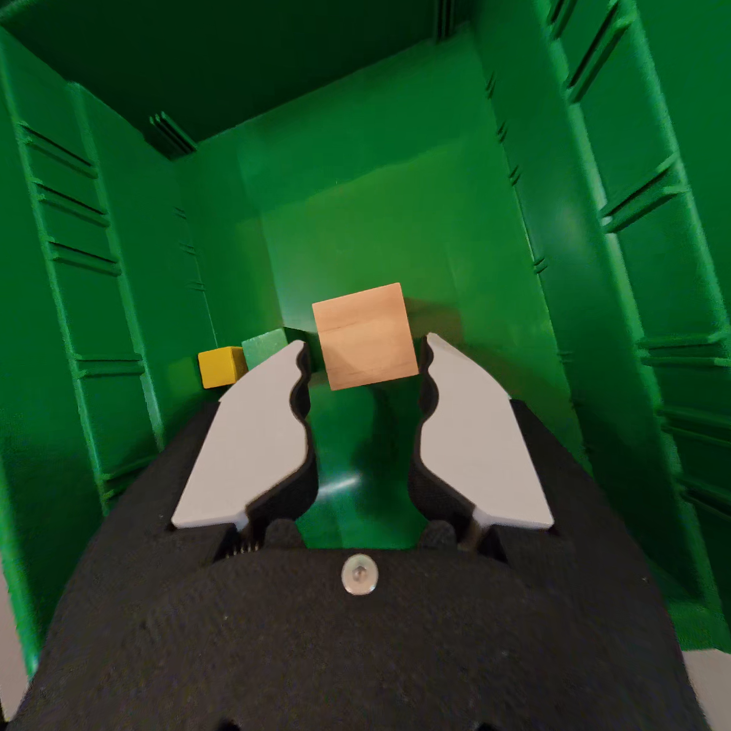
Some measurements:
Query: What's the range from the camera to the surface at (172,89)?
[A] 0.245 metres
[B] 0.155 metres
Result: [B]
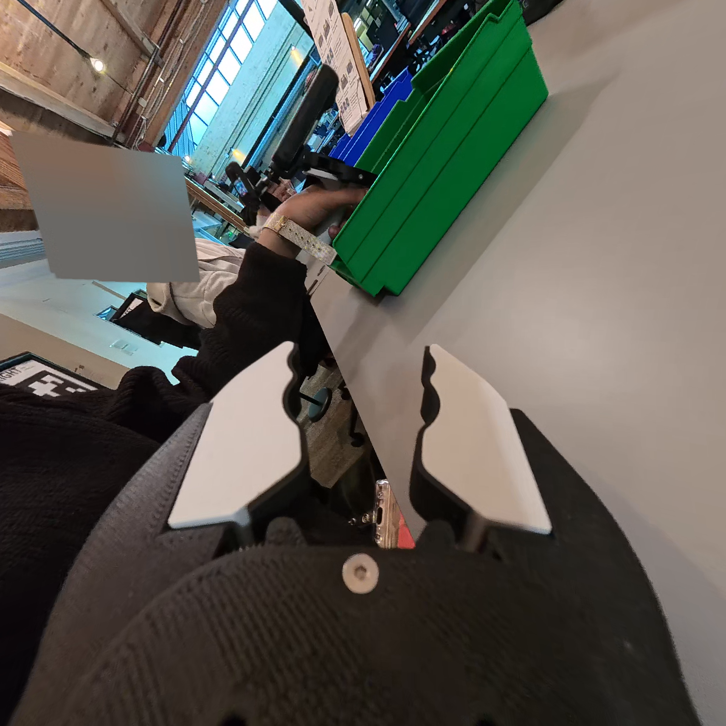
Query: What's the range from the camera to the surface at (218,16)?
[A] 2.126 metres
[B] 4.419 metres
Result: [B]
